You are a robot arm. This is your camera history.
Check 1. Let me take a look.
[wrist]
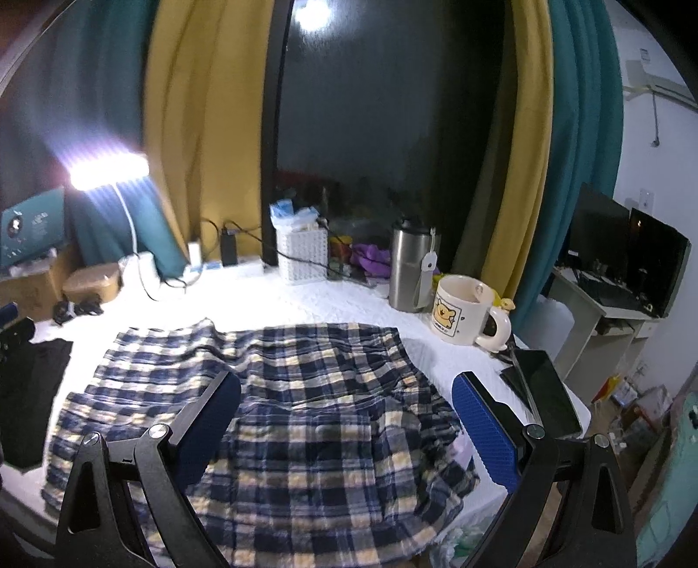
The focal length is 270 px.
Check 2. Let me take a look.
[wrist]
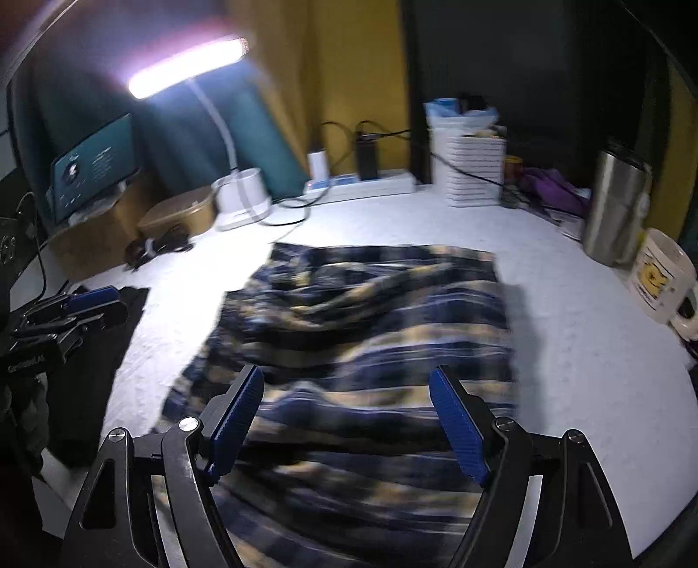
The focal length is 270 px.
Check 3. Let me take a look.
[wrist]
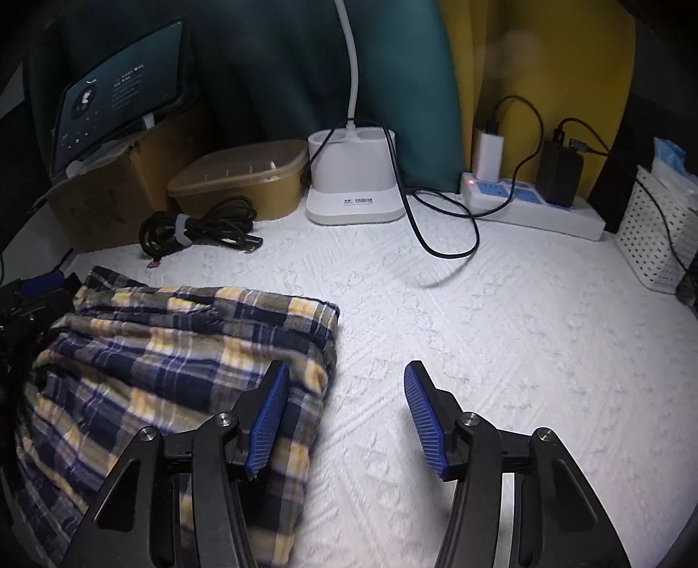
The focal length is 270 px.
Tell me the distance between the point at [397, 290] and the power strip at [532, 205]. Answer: Just about 18.4 centimetres.
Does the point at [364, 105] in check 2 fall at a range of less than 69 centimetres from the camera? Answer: Yep
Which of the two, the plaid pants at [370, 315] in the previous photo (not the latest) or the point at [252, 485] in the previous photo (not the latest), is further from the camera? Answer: Looks like the plaid pants at [370, 315] in the previous photo (not the latest).
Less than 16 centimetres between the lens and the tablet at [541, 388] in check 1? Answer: Nope
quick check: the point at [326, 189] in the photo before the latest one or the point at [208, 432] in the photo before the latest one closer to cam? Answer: It's the point at [208, 432] in the photo before the latest one.
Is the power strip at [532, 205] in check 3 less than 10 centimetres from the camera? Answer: Nope
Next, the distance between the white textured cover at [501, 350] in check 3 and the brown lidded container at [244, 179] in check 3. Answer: About 25.9 centimetres apart.
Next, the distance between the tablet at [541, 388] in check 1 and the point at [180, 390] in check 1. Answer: Roughly 47.9 centimetres in a straight line.
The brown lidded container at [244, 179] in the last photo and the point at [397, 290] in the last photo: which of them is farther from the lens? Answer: The brown lidded container at [244, 179] in the last photo, by depth.
